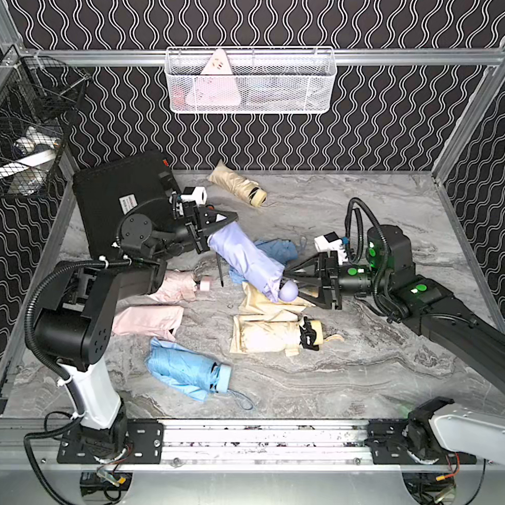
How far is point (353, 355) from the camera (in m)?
0.872
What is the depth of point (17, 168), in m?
0.738
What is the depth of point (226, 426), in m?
0.789
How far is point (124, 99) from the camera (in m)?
1.082
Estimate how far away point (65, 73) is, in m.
1.011
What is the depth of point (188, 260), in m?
1.028
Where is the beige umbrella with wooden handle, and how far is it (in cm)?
(251, 334), 85.7 cm
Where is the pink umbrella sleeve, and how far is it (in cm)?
(157, 321), 87.3 cm
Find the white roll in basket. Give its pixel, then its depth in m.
(32, 155), 0.772 m
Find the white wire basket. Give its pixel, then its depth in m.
(253, 88), 0.975 m
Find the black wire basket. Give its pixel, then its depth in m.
(13, 145), 0.858 m
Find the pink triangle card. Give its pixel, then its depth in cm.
(204, 91), 89.6 cm
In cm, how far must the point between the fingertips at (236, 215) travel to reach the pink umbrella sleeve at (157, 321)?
31.2
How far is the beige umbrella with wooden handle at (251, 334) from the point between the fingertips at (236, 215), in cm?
27.4
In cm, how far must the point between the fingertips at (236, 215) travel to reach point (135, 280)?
24.1
